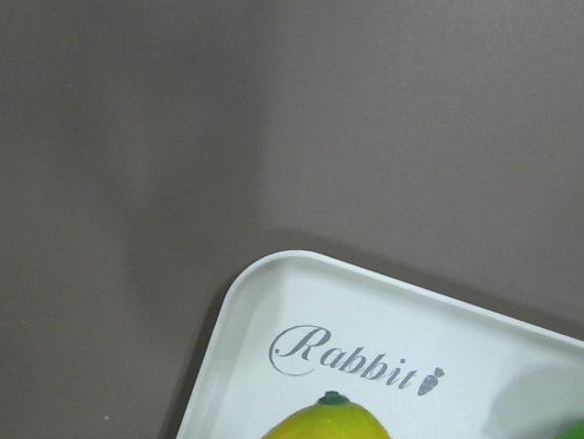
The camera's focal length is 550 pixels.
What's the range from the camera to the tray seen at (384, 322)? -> about 0.27 m
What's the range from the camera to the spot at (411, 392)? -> about 0.28 m
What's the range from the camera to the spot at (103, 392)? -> about 0.26 m
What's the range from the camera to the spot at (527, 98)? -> about 0.27 m
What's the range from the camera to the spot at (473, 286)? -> about 0.28 m
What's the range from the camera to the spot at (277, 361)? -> about 0.27 m
